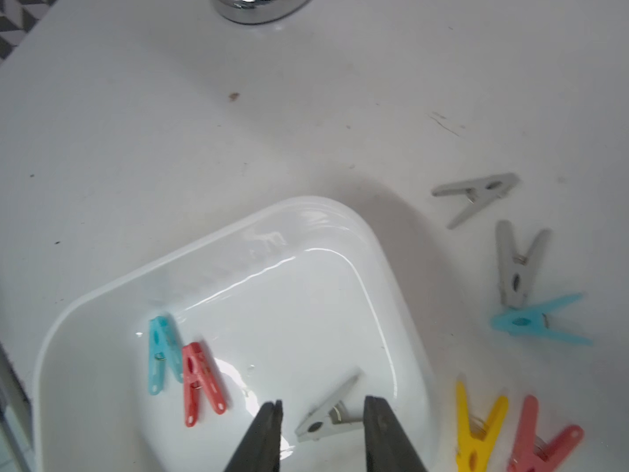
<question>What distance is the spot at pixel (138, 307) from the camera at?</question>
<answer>23.8 centimeters</answer>
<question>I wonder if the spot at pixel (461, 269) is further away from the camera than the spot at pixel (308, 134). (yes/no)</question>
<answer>no</answer>
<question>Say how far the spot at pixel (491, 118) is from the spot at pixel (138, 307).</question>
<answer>32.0 centimeters</answer>
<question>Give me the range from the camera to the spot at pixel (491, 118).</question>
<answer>24.5 centimeters</answer>
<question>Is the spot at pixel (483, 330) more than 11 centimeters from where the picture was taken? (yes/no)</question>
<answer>yes</answer>
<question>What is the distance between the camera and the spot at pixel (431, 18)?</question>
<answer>27.4 centimeters</answer>
